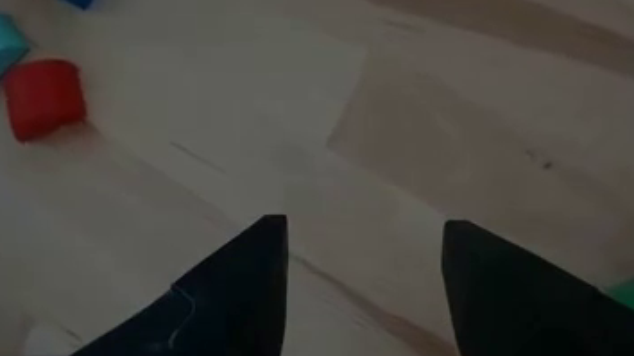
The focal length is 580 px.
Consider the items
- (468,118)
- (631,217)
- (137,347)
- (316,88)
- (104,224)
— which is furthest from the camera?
(104,224)

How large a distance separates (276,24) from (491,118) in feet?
0.35

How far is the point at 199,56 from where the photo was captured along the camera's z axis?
0.28 metres

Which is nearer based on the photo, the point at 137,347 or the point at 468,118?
the point at 137,347

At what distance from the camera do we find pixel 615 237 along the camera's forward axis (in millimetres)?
217

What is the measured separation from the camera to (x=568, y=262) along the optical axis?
22.1 cm

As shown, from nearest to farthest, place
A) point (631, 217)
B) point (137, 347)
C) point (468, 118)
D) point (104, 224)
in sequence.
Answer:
point (137, 347) → point (631, 217) → point (468, 118) → point (104, 224)

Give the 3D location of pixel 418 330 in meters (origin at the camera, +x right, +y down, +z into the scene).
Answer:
(0.039, 0.059, 0.233)

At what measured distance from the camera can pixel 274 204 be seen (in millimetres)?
257

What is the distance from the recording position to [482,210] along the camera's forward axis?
232 millimetres

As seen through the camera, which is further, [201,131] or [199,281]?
[201,131]

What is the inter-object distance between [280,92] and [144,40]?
8.0cm

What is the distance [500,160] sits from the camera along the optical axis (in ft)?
0.76

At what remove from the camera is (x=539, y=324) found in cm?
7.1

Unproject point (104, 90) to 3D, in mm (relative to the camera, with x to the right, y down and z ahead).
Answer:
(-106, -44, 290)

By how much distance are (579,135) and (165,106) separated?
7.21 inches

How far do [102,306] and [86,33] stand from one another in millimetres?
138

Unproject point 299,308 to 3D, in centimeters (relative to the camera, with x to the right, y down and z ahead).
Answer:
(-0.7, 5.4, 24.8)

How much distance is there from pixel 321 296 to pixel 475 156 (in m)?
0.09

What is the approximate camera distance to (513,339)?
7.8cm

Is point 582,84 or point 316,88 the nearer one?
point 582,84

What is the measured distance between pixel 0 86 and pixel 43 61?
0.146 feet

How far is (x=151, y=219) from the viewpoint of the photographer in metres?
0.27
